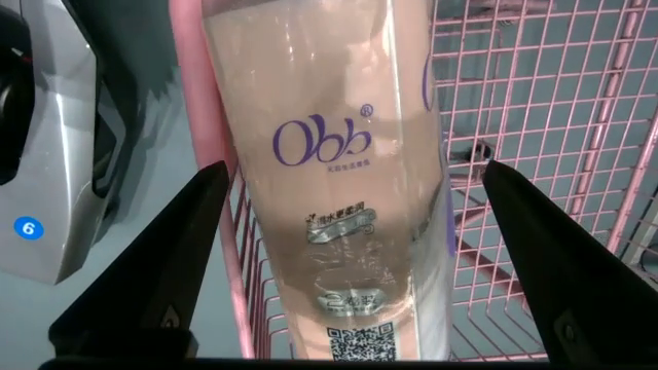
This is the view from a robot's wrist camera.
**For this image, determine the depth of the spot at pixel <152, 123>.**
It's about 51.9 cm away.

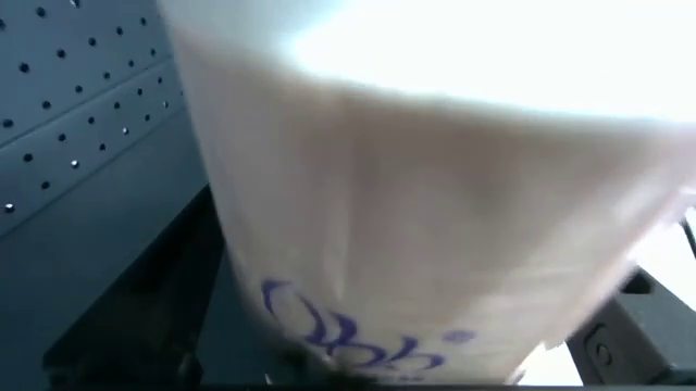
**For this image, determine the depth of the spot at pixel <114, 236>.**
It's about 24.3 cm away.

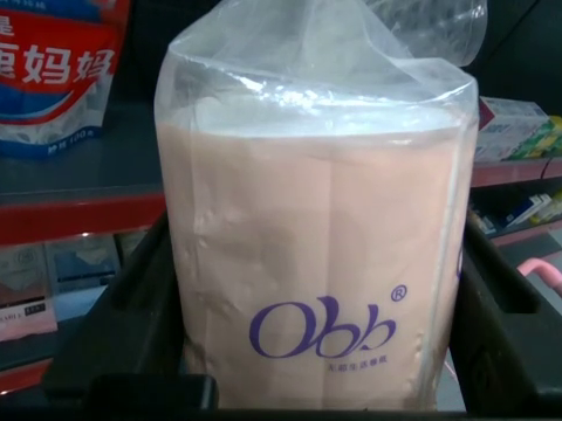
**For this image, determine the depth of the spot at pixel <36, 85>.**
It's about 29.9 cm away.

